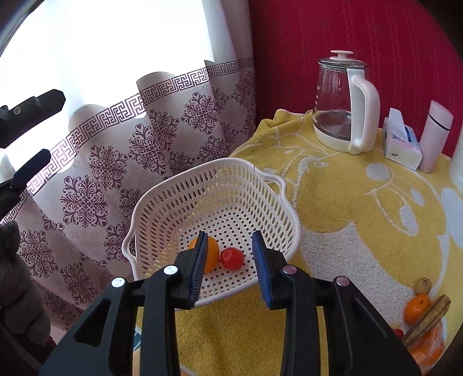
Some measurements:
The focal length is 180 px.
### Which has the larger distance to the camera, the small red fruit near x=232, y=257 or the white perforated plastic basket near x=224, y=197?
The white perforated plastic basket is deeper.

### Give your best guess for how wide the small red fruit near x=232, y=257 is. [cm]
Maybe 2.7 centimeters.

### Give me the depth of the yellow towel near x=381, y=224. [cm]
It's 18.4 centimeters away.

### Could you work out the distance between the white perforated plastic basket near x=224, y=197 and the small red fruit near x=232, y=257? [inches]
Estimated: 3.9 inches.

